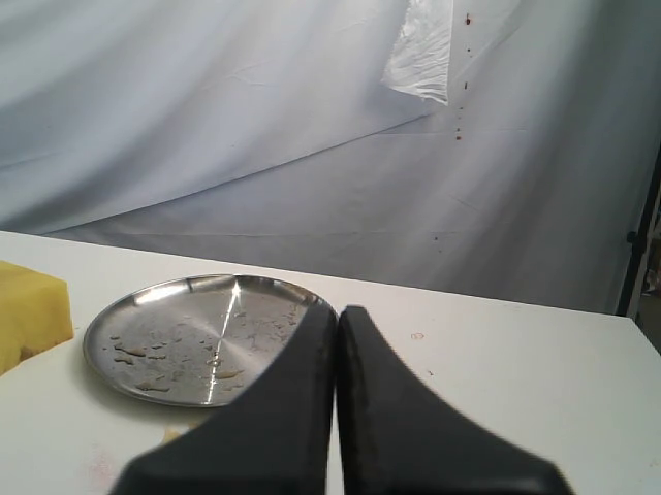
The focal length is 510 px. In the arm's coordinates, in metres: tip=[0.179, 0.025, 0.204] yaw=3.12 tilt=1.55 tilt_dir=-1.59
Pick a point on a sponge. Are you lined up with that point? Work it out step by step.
Sponge: at (32, 308)
Spot straight below the gripper: below the image
Offset right in the image ~ -0.245 m
Offset up in the image ~ 0.293 m
Image right, in the arm's axes = (cos(yaw), sin(yaw)) = (cos(3.12), sin(3.12)) = (-1.000, 0.022)
Image up, in the arm's axes = (-sin(yaw), cos(yaw)) = (-0.022, -1.000)
Move = offset right * image right + offset up * image up = -0.245 * (-1.000, 0.022) + 0.293 * (-0.022, -1.000) = (0.239, -0.298) m
New position = tip + move = (0.179, 0.025) + (0.239, -0.298) = (0.418, -0.273) m
Distance to move = sqrt(0.239**2 + (-0.298)**2) = 0.382 m
Lined up (within 0.02 m)? 0.382 >= 0.02, so no
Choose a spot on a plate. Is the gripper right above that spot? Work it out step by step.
Plate: at (186, 329)
Spot straight below the gripper: below the image
Offset right in the image ~ -0.126 m
Offset up in the image ~ 0.340 m
Image right, in the arm's axes = (cos(yaw), sin(yaw)) = (cos(3.12), sin(3.12)) = (-1.000, 0.022)
Image up, in the arm's axes = (-sin(yaw), cos(yaw)) = (-0.022, -1.000)
Move = offset right * image right + offset up * image up = -0.126 * (-1.000, 0.022) + 0.340 * (-0.022, -1.000) = (0.119, -0.343) m
New position = tip + move = (0.179, 0.025) + (0.119, -0.343) = (0.298, -0.318) m
Distance to move = sqrt(0.119**2 + (-0.343)**2) = 0.363 m
Lined up (within 0.02 m)? 0.363 >= 0.02, so no
